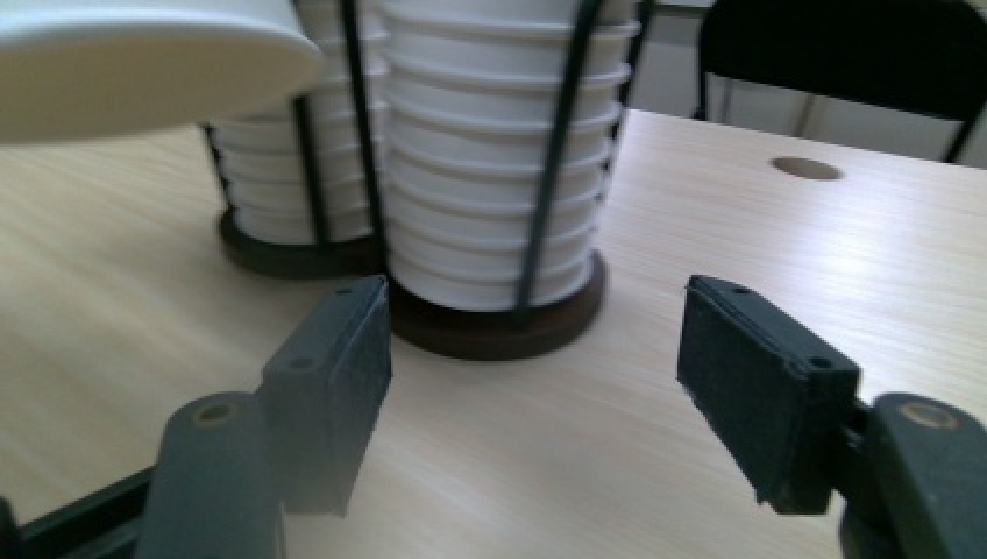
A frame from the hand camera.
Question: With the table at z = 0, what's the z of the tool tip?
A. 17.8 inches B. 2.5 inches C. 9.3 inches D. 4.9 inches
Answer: B

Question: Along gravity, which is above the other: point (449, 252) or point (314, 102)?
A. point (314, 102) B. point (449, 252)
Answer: A

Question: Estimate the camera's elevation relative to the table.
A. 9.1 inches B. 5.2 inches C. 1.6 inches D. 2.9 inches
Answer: B

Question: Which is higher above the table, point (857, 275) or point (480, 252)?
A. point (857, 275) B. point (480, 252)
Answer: B

